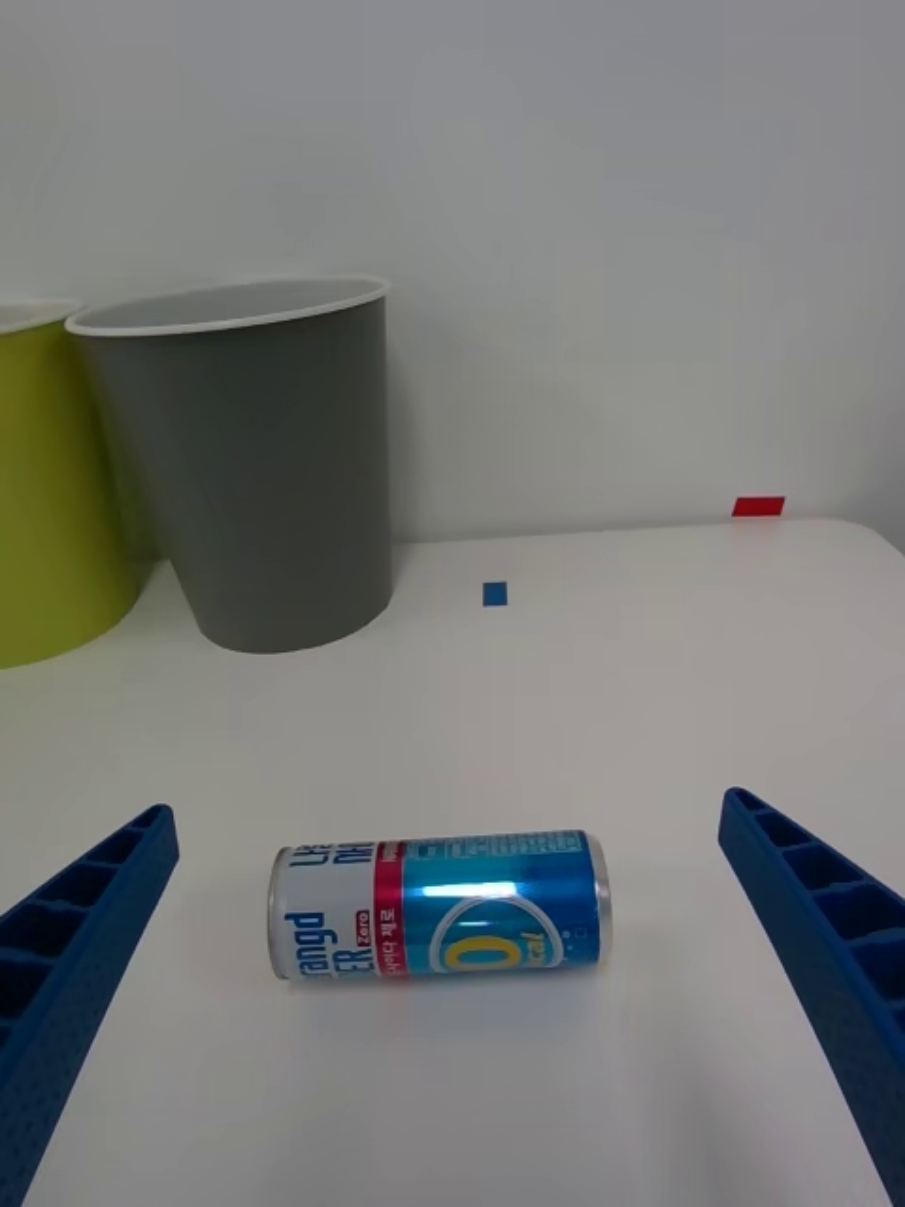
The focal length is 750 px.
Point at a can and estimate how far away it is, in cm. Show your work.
Pixel: (547, 898)
Edge pixels: (269, 916), (609, 896)
Span in the image = sqrt((609 - 269)**2 + (916 - 896)**2) = 341 px
True span ~ 13.3 cm
Depth = focal length * true span / span in the image = 750 * 13.3 / 341 = 29.3 cm
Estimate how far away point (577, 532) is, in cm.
67.7
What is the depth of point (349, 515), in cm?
50.3
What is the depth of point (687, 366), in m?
0.60
